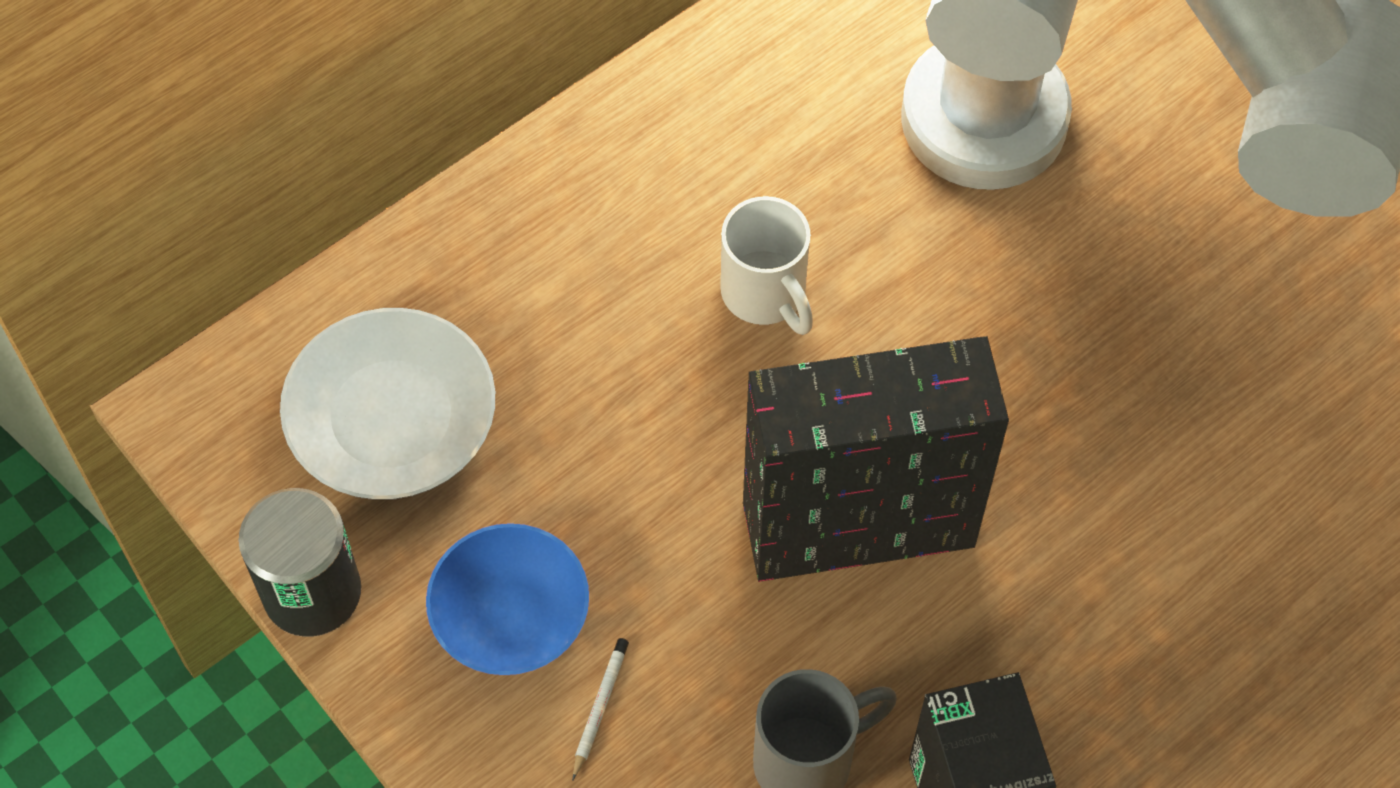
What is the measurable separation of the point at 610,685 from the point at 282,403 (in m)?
0.339

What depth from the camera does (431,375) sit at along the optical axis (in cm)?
184.6

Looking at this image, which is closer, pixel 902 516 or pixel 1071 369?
pixel 902 516

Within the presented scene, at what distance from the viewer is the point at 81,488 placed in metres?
2.642

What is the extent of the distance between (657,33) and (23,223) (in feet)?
1.789

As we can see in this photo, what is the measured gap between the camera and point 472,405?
1.823 metres

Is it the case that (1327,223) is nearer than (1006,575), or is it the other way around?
(1006,575)

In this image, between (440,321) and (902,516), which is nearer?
(902,516)

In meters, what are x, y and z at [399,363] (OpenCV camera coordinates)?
(-0.235, -0.024, 1.851)

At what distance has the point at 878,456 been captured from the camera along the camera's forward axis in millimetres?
1608

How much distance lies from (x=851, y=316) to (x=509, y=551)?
1.103 ft

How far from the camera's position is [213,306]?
2099 mm

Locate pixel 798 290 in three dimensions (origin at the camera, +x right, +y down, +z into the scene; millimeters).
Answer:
(75, -79, 1804)

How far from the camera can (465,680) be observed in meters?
1.735

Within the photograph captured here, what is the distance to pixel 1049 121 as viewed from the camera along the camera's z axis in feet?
6.297

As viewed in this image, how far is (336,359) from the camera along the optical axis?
6.048ft

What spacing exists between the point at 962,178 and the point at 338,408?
53.4 centimetres
